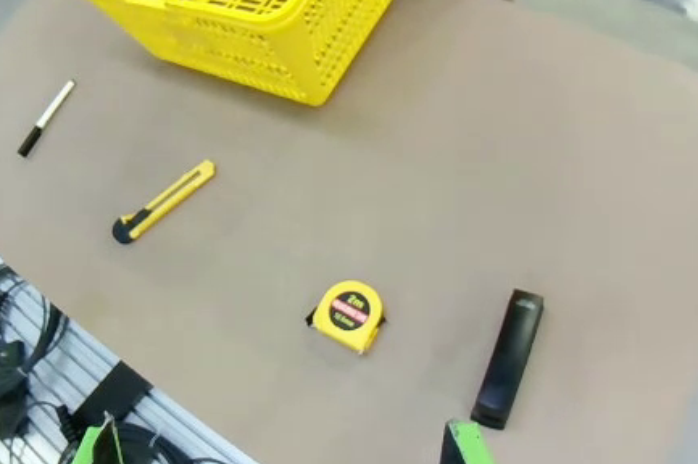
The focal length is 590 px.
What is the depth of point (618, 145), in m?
0.527
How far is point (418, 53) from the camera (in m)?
0.644
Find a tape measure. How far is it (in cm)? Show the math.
Position in the image: (350, 314)
Endpoints: (322, 298), (379, 328)
Size in pixels = sqrt((379 - 322)^2 + (328 - 298)^2) = 64 px
Actual size ≈ 6.1 cm
Distance = focal length * actual size / size in pixels = 590 * 6.1 / 64 = 56.2 cm
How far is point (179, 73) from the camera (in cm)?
75.7
